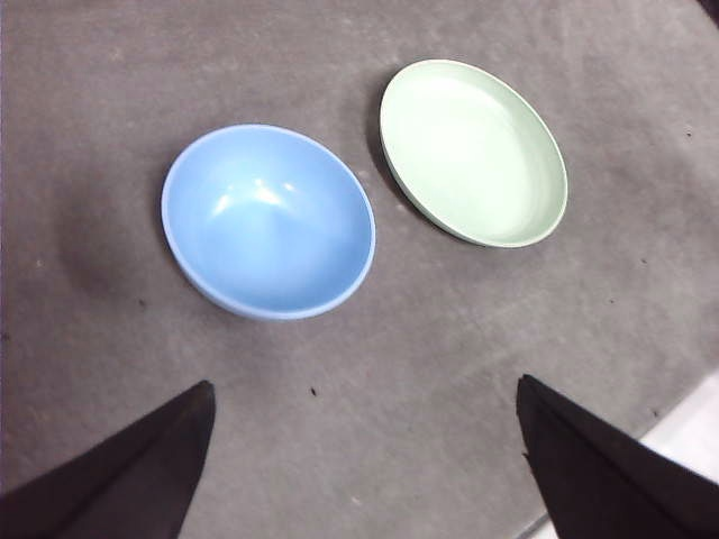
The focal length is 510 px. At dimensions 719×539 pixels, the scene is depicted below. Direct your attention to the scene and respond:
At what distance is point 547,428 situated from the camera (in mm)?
103

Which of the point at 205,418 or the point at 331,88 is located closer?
the point at 205,418

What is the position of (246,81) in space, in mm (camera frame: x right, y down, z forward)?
(-101, -157, 426)

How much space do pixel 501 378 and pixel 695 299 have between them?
28.8 centimetres

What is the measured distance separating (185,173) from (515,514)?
328mm

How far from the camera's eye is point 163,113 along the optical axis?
384 mm

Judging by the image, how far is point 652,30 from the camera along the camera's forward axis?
760 millimetres

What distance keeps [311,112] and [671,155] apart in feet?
1.562

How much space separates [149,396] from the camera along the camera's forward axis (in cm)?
30.7

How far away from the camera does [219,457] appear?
12.16 inches

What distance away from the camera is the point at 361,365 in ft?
1.209

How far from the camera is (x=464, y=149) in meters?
0.494

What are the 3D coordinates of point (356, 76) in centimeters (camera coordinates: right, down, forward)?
(-1.1, -18.1, 47.9)

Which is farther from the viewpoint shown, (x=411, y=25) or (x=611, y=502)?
(x=411, y=25)

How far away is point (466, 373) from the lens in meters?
0.402

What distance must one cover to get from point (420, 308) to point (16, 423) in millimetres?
272

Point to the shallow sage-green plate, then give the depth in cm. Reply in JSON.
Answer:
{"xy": [472, 152], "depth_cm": 49.7}

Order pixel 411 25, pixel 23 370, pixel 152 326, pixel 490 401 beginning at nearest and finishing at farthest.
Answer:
pixel 23 370 → pixel 152 326 → pixel 490 401 → pixel 411 25
